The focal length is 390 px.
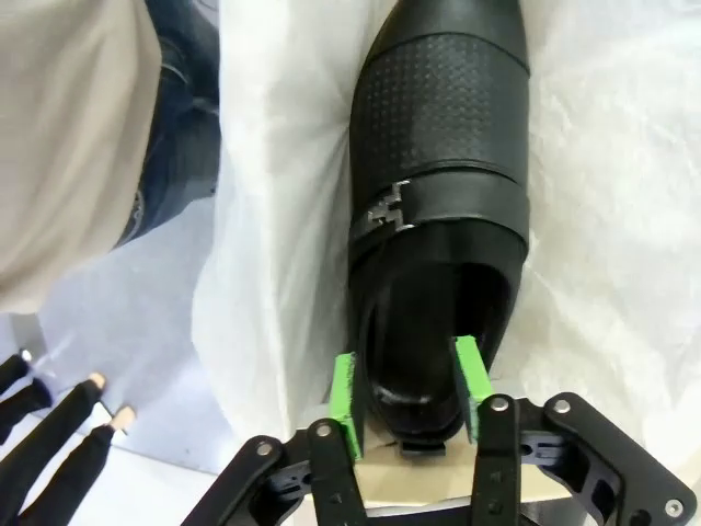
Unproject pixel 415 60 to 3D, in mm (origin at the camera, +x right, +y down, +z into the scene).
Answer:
(22, -88, 139)

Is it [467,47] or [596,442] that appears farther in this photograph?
[467,47]

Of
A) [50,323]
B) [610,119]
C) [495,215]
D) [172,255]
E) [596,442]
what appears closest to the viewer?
[596,442]

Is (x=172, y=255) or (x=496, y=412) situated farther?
(x=172, y=255)

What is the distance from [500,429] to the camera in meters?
0.096

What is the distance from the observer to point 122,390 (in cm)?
150.0

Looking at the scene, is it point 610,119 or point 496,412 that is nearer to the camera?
point 496,412

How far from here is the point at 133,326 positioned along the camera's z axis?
1.365m

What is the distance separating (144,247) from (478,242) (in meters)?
1.371

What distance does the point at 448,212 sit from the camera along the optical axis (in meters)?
0.132

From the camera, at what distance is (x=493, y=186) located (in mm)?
134

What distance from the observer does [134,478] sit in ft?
5.351

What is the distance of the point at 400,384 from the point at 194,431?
5.416ft

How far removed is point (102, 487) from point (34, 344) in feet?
2.917

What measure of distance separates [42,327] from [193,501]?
110.9 cm

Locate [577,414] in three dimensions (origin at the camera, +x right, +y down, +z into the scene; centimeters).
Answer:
(6.0, 3.6, 9.4)

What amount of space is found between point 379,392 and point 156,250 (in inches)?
51.33

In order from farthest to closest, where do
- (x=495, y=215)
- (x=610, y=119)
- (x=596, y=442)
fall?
1. (x=610, y=119)
2. (x=495, y=215)
3. (x=596, y=442)

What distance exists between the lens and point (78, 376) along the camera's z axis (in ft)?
4.940

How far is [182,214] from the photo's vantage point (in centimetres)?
119.4

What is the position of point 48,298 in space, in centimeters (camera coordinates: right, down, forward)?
(-136.4, 7.0, 137.0)

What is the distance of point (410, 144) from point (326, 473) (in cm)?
11.3

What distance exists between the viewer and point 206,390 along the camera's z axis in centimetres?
143.0
